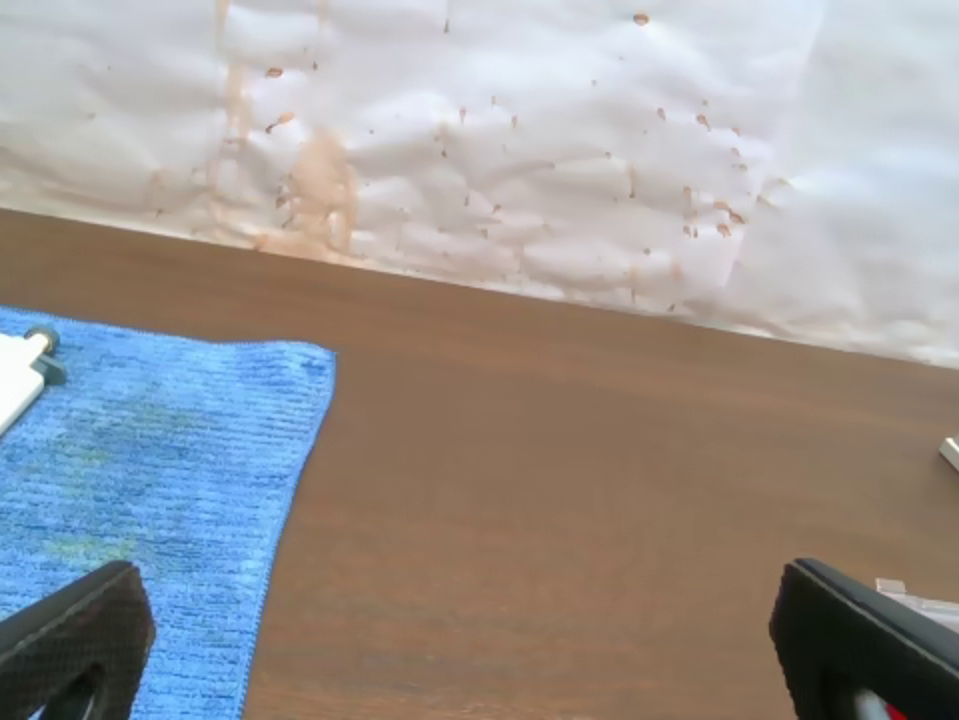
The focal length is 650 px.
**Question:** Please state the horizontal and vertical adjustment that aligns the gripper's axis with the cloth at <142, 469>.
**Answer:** left by 17.0cm and down by 12.5cm

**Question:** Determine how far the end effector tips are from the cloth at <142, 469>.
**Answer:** 28.7cm

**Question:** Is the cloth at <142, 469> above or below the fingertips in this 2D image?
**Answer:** above

